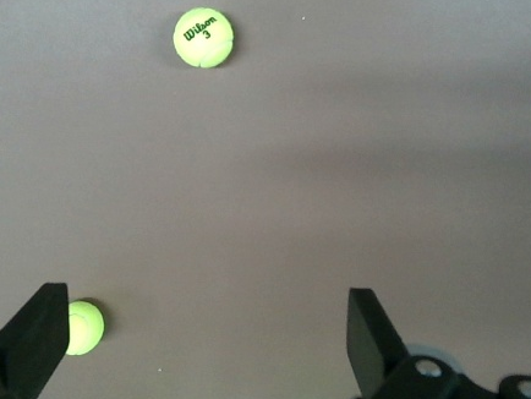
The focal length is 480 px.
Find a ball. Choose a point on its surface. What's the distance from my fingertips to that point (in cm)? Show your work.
Where the fingertips would meet: pixel (208, 314), depth ≈ 16.4 cm
Ball: pixel (203, 37), depth ≈ 52.4 cm
Ahead = object depth − fingertip depth = 52.4 − 16.4 = 36.0 cm
Right of the fingertips ≈ -2.8 cm
Down from the fingertips ≈ -17.0 cm
Total distance = √(ahead² + right² + down²) = √(36.0² + (-2.8)² + (-17.0)²) = 39.9 cm
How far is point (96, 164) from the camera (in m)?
0.621
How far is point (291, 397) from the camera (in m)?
0.691
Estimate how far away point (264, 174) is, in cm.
62.1
